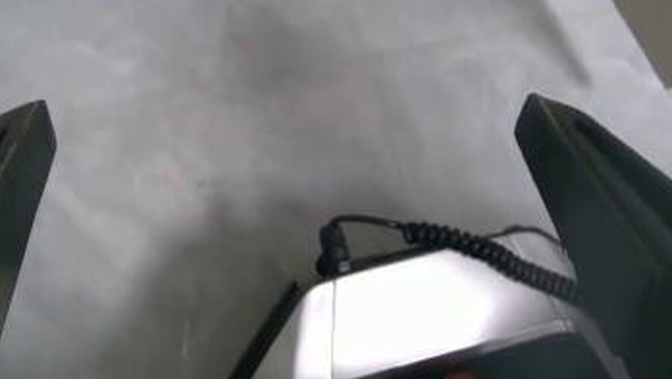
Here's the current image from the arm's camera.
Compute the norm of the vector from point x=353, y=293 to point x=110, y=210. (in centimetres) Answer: 37.5
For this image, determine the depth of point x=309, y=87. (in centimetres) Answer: 87.8
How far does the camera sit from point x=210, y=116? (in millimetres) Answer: 834
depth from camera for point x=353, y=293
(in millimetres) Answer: 569
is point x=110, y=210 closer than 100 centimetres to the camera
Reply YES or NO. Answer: YES.
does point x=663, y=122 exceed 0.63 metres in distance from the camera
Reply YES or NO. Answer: YES.
